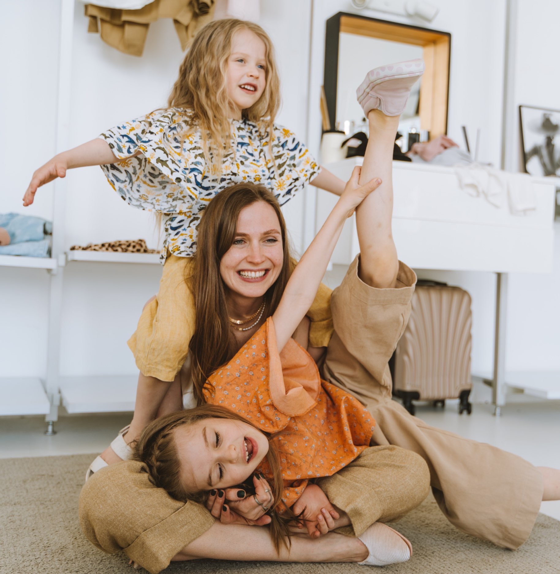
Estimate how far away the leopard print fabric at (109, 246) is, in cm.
187.5
